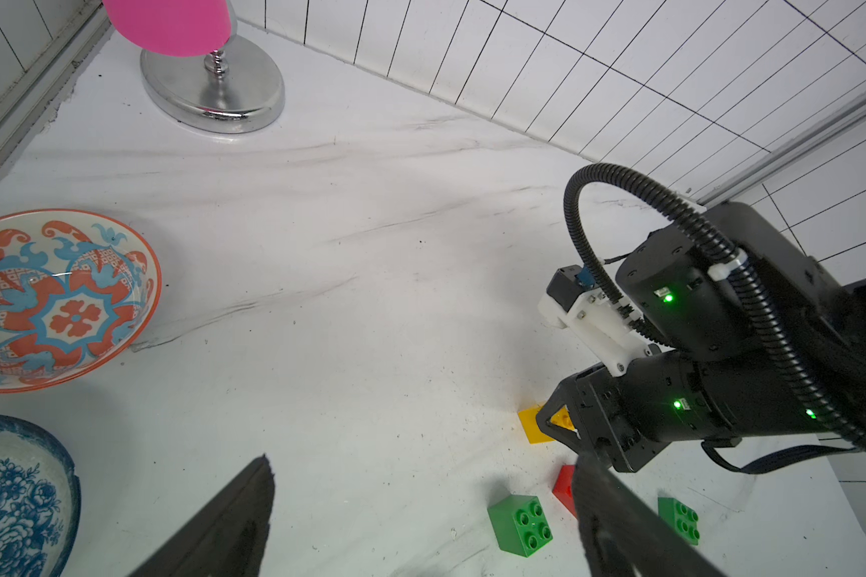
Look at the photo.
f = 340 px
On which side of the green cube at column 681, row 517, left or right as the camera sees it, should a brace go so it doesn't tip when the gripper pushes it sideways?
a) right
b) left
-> a) right
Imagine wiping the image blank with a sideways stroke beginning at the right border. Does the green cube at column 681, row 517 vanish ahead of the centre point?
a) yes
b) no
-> a) yes
